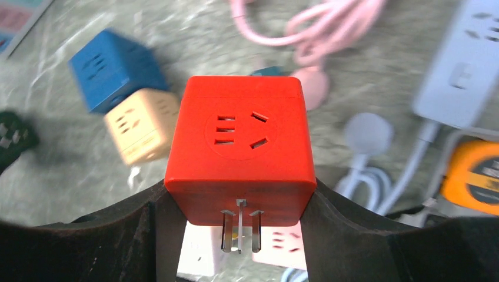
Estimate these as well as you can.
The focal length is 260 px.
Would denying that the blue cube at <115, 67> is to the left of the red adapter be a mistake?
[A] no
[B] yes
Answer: [B]
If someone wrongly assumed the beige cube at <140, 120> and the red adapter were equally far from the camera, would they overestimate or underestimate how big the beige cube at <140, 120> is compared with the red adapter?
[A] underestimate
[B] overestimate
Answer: [A]
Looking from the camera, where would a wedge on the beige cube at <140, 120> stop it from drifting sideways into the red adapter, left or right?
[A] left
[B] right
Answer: [B]
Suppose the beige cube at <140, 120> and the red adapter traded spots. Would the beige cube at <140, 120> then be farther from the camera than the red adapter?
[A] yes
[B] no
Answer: [B]
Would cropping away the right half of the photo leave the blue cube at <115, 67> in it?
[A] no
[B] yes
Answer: [B]
